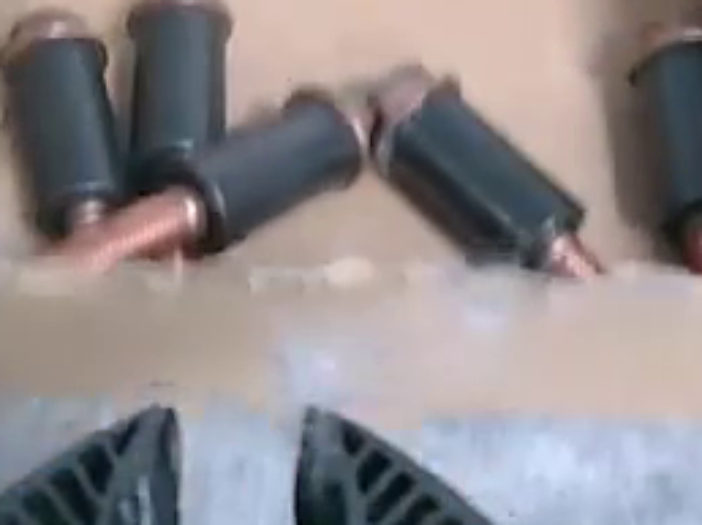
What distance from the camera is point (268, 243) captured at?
0.776ft

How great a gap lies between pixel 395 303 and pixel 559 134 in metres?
0.083

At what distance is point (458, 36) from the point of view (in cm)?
26.6

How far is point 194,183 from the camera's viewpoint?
0.220 meters

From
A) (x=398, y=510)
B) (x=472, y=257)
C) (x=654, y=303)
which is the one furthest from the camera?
(x=472, y=257)

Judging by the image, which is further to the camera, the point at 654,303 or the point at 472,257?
the point at 472,257

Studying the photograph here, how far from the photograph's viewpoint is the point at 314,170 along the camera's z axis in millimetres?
230

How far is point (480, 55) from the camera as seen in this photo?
0.863 feet

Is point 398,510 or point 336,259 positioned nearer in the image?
point 398,510

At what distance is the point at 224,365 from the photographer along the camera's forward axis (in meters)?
0.203

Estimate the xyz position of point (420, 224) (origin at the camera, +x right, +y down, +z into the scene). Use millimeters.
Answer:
(14, -7, 240)

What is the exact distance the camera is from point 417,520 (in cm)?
11.3

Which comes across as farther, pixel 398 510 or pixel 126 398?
pixel 126 398

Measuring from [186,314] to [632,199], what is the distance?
0.101 meters

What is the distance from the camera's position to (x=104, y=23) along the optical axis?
0.859 feet

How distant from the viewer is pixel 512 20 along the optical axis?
0.883 feet

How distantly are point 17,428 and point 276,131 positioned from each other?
7.1cm

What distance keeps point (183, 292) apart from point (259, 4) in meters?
0.106

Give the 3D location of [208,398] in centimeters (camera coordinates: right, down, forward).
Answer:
(-2.5, 2.4, 21.4)

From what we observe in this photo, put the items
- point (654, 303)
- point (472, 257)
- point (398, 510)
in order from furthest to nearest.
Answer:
point (472, 257)
point (654, 303)
point (398, 510)

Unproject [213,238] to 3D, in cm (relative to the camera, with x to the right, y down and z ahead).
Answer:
(-2.5, -0.4, 22.2)

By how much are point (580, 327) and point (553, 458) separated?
0.118 ft
